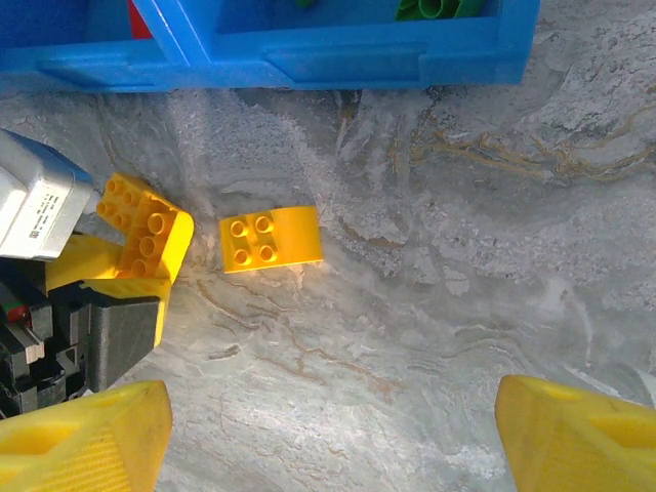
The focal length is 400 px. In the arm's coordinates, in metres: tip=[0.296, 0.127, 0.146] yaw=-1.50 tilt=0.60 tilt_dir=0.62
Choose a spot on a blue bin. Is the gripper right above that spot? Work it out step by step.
Blue bin: at (363, 43)
Going straight down, the gripper lands at: (413, 323)
Error right in the picture ≈ -0.008 m
Error up in the picture ≈ 0.125 m
Picture right, in the arm's axes = (cos(yaw), sin(yaw)) = (cos(-1.50), sin(-1.50)) = (0.071, -0.997)
Picture up, in the arm's axes = (-sin(yaw), cos(yaw)) = (0.997, 0.071)
Move = error right × picture right + error up × picture up = -0.008 × (0.071, -0.997) + 0.125 × (0.997, 0.071) = (0.124, 0.017) m
New position = tip + move = (0.296, 0.127) + (0.124, 0.017) = (0.420, 0.144) m
Length of the move = √(0.124² + 0.017²) = 0.125 m
Lined up (within 0.02 m)? 0.125 ≥ 0.02, so no
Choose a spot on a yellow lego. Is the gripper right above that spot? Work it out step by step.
Yellow lego: at (281, 236)
Going straight down, the gripper lands at: (413, 323)
Error right in the picture ≈ -0.068 m
Error up in the picture ≈ 0.049 m
Picture right, in the arm's axes = (cos(yaw), sin(yaw)) = (cos(-1.50), sin(-1.50)) = (0.071, -0.997)
Picture up, in the arm's axes = (-sin(yaw), cos(yaw)) = (0.997, 0.071)
Move = error right × picture right + error up × picture up = -0.068 × (0.071, -0.997) + 0.049 × (0.997, 0.071) = (0.044, 0.071) m
New position = tip + move = (0.296, 0.127) + (0.044, 0.071) = (0.340, 0.198) m
Length of the move = √(0.044² + 0.071²) = 0.084 m
Lined up (within 0.02 m)? 0.084 ≥ 0.02, so no
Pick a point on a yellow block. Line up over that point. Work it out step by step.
Yellow block: at (158, 230)
Going straight down, the gripper lands at: (413, 323)
Error right in the picture ≈ -0.150 m
Error up in the picture ≈ 0.057 m
Picture right, in the arm's axes = (cos(yaw), sin(yaw)) = (cos(-1.50), sin(-1.50)) = (0.071, -0.997)
Picture up, in the arm's axes = (-sin(yaw), cos(yaw)) = (0.997, 0.071)
Move = error right × picture right + error up × picture up = -0.150 × (0.071, -0.997) + 0.057 × (0.997, 0.071) = (0.046, 0.154) m
New position = tip + move = (0.296, 0.127) + (0.046, 0.154) = (0.342, 0.281) m
Length of the move = √(0.046² + 0.154²) = 0.161 m
Lined up before moving (within 0.02 m)? 0.161 ≥ 0.02, so no
